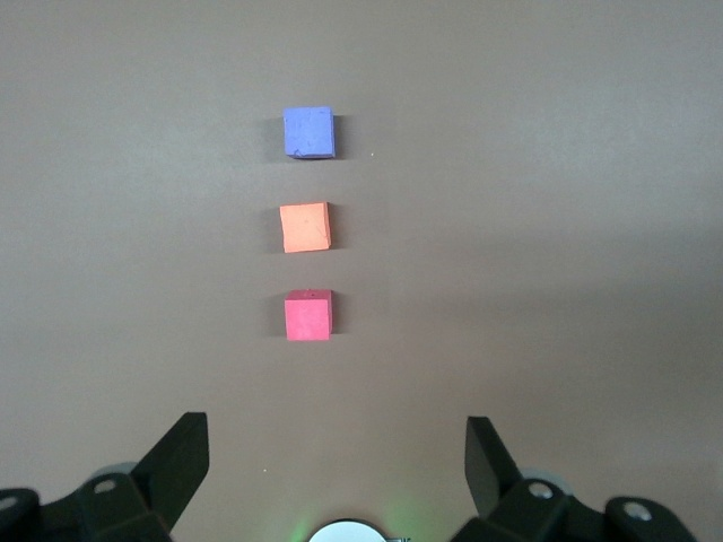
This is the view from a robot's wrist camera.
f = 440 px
Would the gripper have to move left or right to meet the pinkish-red cube at x=307, y=316? left
How much left-right adjustment before the fingers are lined up with the orange block at x=304, y=227? Spell it out. three inches left
Would a 41 inches advance of the TCP along its approach vector fall short of the pinkish-red cube at x=307, y=316? no
In the wrist camera's image, what's the vertical gap between the orange block at x=304, y=227 and the gripper's pointing direction? Spell it out. four inches up
how far do I still have to push forward to be even with the orange block at x=304, y=227
Spell it out. seventeen inches
